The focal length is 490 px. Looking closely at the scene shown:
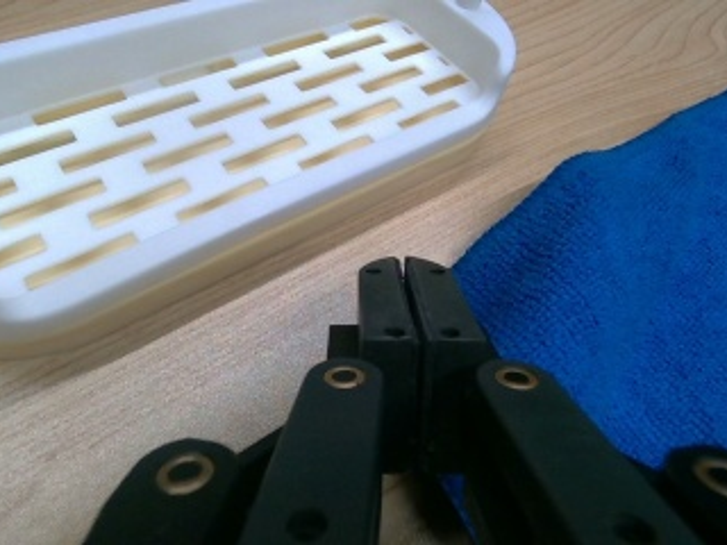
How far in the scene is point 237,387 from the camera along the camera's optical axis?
0.340 feet

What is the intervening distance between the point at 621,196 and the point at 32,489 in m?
0.158

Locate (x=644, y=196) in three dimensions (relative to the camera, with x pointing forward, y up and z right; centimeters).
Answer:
(14.6, 2.2, 8.3)

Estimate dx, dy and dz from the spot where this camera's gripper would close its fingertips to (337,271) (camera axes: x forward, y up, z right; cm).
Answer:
(0.9, 0.8, -1.4)

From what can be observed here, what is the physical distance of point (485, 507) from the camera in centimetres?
7.0

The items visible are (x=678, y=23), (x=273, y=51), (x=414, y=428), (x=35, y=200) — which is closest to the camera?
(x=414, y=428)

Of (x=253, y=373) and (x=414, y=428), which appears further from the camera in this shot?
(x=253, y=373)

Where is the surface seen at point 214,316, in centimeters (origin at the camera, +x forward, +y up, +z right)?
(11.1, -1.0, -3.4)

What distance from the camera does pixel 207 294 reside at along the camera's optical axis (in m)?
0.113

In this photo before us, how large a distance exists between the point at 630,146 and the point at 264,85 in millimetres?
118

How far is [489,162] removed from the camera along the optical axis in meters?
0.152

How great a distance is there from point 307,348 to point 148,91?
79 millimetres

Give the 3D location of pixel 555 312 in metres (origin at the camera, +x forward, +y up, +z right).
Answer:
(0.116, -0.009, 0.045)

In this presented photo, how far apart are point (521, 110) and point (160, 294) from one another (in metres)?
0.130

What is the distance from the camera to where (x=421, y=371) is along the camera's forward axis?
0.264 feet

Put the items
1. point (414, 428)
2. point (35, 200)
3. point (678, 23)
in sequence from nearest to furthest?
point (414, 428)
point (35, 200)
point (678, 23)

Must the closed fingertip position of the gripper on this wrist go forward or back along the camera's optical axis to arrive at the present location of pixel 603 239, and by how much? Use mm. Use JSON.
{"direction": "forward", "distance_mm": 19}

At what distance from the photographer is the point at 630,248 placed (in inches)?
5.29

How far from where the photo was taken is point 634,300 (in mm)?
127

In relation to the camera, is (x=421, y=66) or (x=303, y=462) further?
(x=421, y=66)

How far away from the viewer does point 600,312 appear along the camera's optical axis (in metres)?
0.121

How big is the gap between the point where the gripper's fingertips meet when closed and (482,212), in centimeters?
4.5

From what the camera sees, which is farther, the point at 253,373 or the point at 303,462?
the point at 253,373

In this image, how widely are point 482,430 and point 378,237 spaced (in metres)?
0.069

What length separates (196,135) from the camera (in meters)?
0.122

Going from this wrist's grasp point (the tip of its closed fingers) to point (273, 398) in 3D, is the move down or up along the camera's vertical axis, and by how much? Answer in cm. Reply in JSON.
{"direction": "down", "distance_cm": 1.9}

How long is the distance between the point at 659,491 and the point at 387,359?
0.039 m
